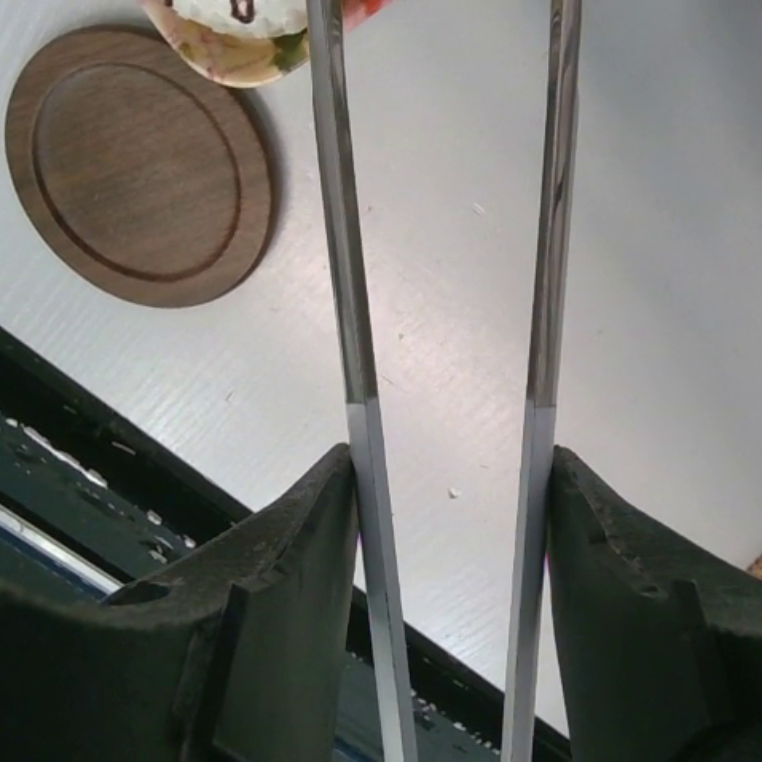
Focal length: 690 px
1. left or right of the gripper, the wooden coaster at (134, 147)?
left
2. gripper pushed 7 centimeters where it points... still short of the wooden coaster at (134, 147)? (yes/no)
yes
